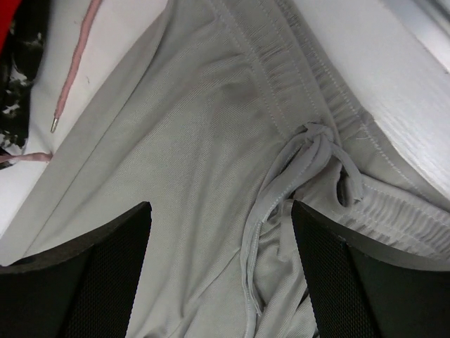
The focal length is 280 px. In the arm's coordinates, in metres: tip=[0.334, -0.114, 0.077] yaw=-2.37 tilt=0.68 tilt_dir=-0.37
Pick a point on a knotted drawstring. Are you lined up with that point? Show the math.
Knotted drawstring: at (314, 144)
Spot straight below the gripper: (246, 177)
Gap right in the image ≈ 0.046 m
Gap up in the image ≈ 0.030 m
Image right, in the arm's axes = (cos(yaw), sin(yaw)) = (cos(-2.37), sin(-2.37)) = (-0.717, -0.697)
Image up, in the arm's axes = (-sin(yaw), cos(yaw)) = (0.697, -0.717)
Move = gap right · image right + gap up · image up = 0.046 · (-0.717, -0.697) + 0.030 · (0.697, -0.717) = (-0.012, -0.054) m
New position = tip + move = (0.334, -0.114) + (-0.012, -0.054) = (0.322, -0.168) m
Length of the move = √((-0.012)² + (-0.054)²) = 0.055 m
Lined up (within 0.02 m)? 0.055 ≥ 0.02, so no
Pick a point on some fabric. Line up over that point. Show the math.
Fabric: at (188, 129)
Spot straight below the gripper: (246, 177)
Gap right in the image ≈ -0.048 m
Gap up in the image ≈ 0.034 m
Image right, in the arm's axes = (cos(yaw), sin(yaw)) = (cos(-2.37), sin(-2.37)) = (-0.717, -0.697)
Image up, in the arm's axes = (-sin(yaw), cos(yaw)) = (0.697, -0.717)
Move = gap right · image right + gap up · image up = -0.048 · (-0.717, -0.697) + 0.034 · (0.697, -0.717) = (0.058, 0.009) m
New position = tip + move = (0.334, -0.114) + (0.058, 0.009) = (0.392, -0.105) m
Length of the move = √(0.058² + 0.009²) = 0.059 m
Lined up already (within 0.02 m)? 0.059 ≥ 0.02, so no
